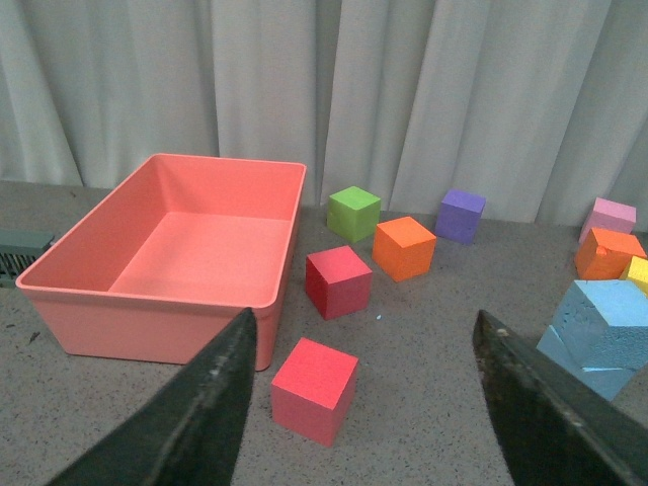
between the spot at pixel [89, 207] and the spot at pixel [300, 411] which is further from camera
That would be the spot at pixel [89, 207].
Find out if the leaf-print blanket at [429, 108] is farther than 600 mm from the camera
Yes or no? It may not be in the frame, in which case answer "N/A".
N/A
